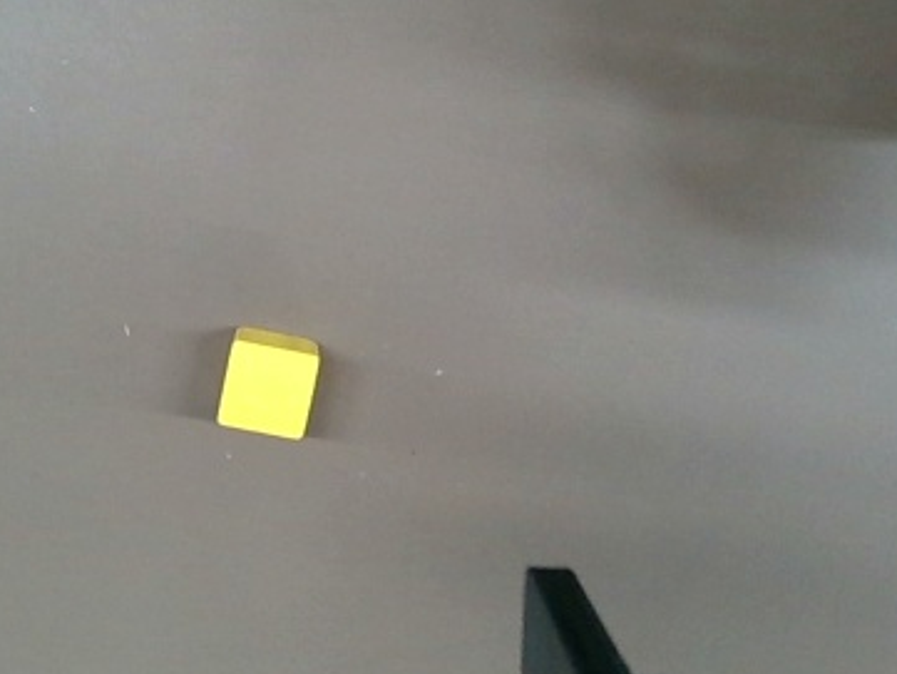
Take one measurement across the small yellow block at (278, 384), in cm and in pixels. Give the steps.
True size ≈ 5.0 cm
Edge pixels: (227, 374), (315, 392)
Apparent size = √((315 − 227)² + (392 − 374)²) = 90 px
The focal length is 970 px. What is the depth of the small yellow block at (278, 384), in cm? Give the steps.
Distance = focal length × true size / apparent size = 970 × 5.0 / 90 = 53.9 cm
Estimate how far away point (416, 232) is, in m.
0.583
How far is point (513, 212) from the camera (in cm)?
58.3
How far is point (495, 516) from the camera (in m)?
0.599
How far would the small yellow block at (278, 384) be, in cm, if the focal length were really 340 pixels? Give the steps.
Distance = focal length × true size / apparent size = 340 × 5.0 / 90 = 18.9 cm
